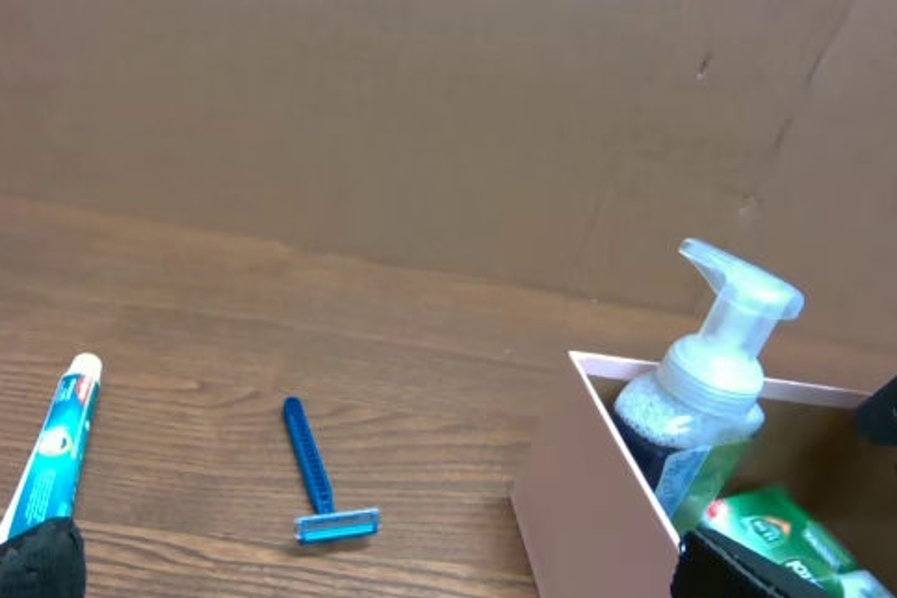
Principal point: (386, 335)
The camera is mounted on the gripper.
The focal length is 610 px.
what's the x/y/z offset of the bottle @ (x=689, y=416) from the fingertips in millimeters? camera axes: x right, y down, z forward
(137, 2, 174)
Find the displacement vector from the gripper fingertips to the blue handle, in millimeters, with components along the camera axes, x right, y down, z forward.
(-46, 31, 255)
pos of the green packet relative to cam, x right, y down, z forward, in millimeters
(207, 101, 331)
